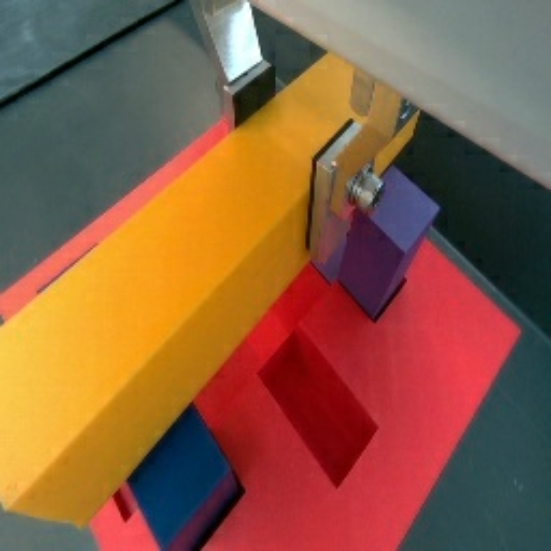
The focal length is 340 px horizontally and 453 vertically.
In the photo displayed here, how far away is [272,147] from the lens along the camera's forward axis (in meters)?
0.12

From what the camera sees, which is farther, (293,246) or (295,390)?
(295,390)

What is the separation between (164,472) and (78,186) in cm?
26.0

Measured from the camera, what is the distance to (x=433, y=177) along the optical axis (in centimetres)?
27.6

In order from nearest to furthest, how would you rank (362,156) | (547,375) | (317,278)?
(362,156), (317,278), (547,375)

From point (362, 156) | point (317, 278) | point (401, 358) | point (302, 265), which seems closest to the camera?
point (362, 156)

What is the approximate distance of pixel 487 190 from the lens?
0.814 feet

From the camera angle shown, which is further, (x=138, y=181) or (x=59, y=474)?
(x=138, y=181)

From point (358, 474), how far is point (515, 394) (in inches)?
6.00

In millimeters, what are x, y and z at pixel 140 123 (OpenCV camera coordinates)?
(-131, -116, 340)

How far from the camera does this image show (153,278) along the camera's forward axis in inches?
3.94

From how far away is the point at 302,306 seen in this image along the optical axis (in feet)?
0.71

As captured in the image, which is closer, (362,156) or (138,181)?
(362,156)

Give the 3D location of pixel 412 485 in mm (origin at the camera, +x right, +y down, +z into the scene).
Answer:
(72, 80, 168)

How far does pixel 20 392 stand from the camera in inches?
3.34

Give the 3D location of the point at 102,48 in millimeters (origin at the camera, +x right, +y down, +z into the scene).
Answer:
(-194, -198, 386)

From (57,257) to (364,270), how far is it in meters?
0.19

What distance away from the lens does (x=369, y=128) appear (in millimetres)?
107

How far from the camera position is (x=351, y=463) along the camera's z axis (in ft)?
0.62

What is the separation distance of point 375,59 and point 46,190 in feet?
1.08

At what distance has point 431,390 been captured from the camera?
7.34 inches

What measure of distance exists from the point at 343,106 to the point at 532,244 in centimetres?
19.4
